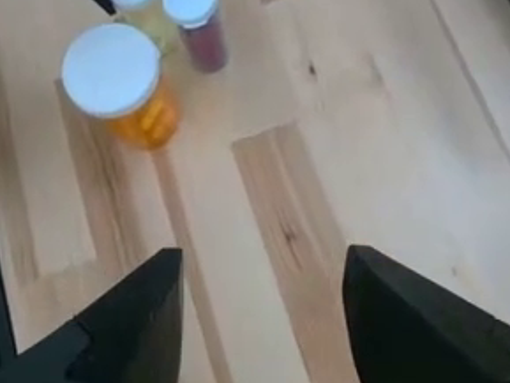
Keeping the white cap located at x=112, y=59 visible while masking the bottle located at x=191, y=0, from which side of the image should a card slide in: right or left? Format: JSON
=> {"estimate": "right"}
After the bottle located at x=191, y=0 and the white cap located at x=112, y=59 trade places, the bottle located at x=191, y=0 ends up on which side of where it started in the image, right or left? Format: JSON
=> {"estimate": "left"}
